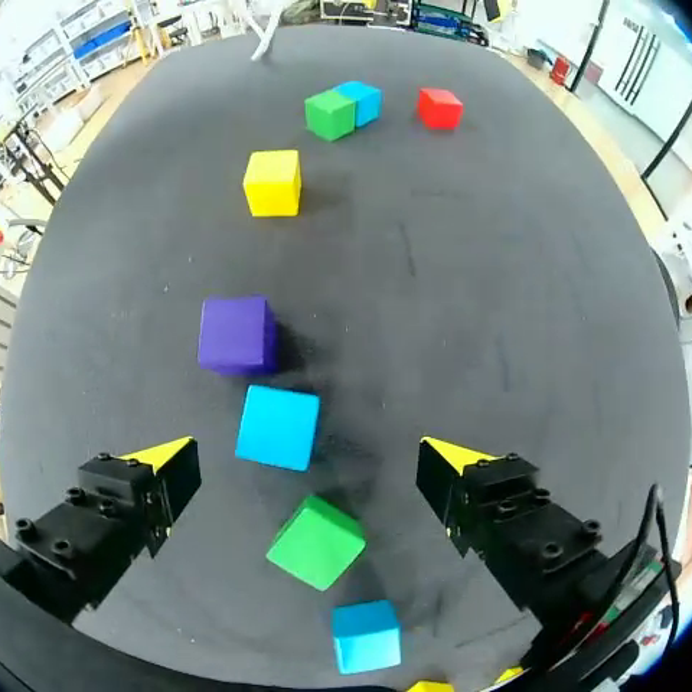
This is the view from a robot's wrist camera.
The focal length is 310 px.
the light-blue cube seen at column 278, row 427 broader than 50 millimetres No
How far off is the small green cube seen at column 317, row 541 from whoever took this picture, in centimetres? It's roughly 10.1 centimetres from the lens.
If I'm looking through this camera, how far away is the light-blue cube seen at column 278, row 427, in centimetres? Around 11.6 centimetres.
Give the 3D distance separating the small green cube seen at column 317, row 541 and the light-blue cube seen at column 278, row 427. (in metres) Somewhere around 0.050 metres.
